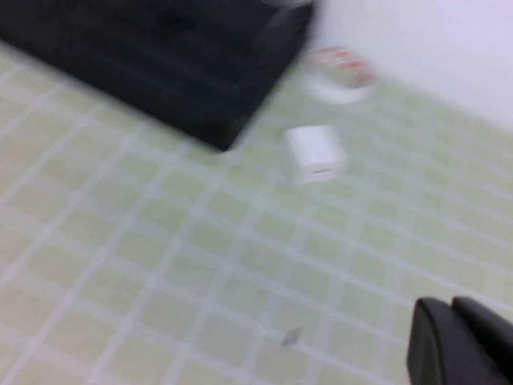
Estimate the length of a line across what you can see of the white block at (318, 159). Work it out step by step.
Actual size: about 5.8 cm
Edge pixels: (310, 126), (324, 179)
Size in the image = sqrt((324 - 310)^2 + (179 - 126)^2) = 55 px
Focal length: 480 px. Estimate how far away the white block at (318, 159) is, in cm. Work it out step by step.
Depth = focal length * actual size / size in the image = 480 * 5.8 / 55 = 50.6 cm
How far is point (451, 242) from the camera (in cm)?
49.4
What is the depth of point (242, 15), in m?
0.620
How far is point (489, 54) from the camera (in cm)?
60.9
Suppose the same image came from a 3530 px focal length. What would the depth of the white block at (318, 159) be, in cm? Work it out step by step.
Depth = focal length * actual size / size in the image = 3530 * 5.8 / 55 = 372.3 cm
